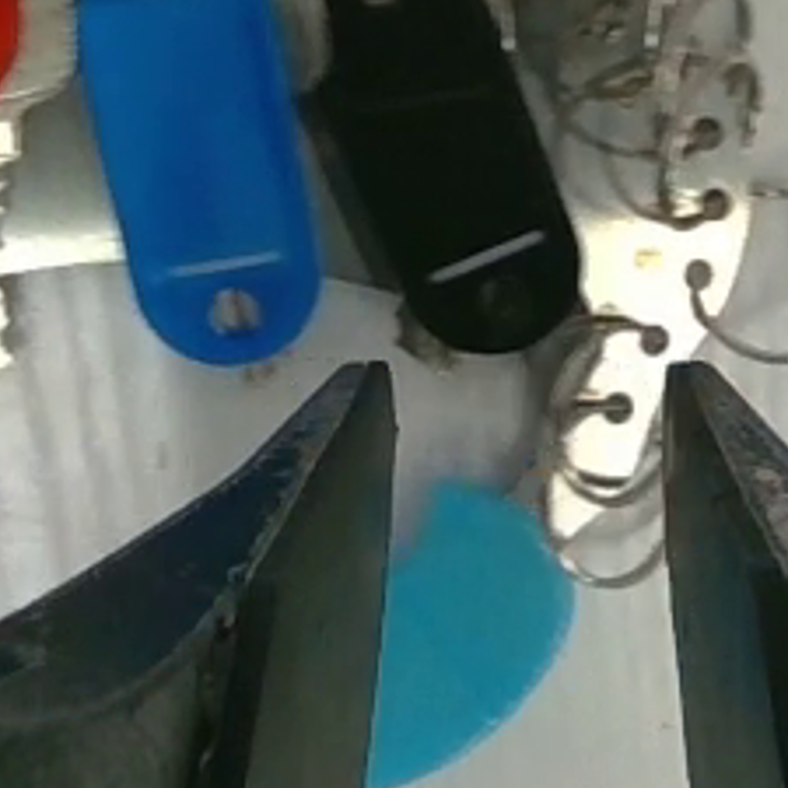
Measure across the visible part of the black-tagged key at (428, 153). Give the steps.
True size ≈ 2.5 cm
Edge pixels: (333, 187), (532, 117)
Size in pixels = √((532 − 333)² + (187 − 117)²) = 211 px
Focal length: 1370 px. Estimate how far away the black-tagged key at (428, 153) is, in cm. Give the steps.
Depth = focal length × true size ÷ size in pixels = 1370 × 2.5 ÷ 211 = 16.2 cm
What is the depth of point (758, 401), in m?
0.177
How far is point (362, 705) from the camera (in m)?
0.123
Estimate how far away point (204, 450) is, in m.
0.163
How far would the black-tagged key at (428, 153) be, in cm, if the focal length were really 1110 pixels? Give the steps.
Depth = focal length × true size ÷ size in pixels = 1110 × 2.5 ÷ 211 = 13.2 cm
